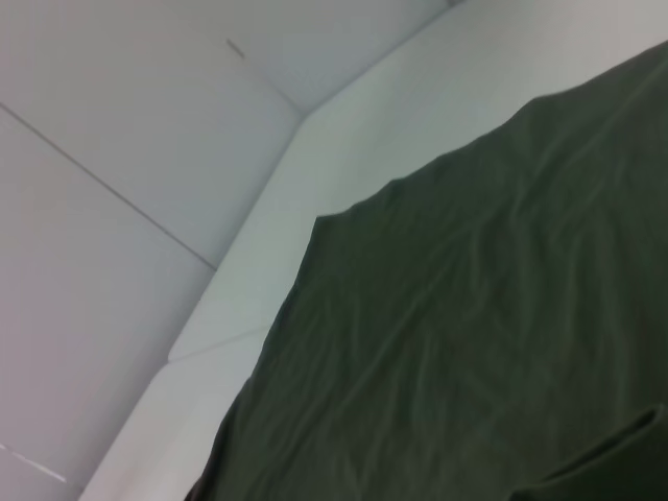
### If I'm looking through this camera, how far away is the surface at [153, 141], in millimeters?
1074 millimeters.

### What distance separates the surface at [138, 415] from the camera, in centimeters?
88.5 centimeters.

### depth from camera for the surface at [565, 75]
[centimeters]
58.7 centimeters.

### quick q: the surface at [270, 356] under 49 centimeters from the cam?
No.

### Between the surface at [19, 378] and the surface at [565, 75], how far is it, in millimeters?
778 millimeters.

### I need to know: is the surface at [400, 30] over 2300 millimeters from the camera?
No.

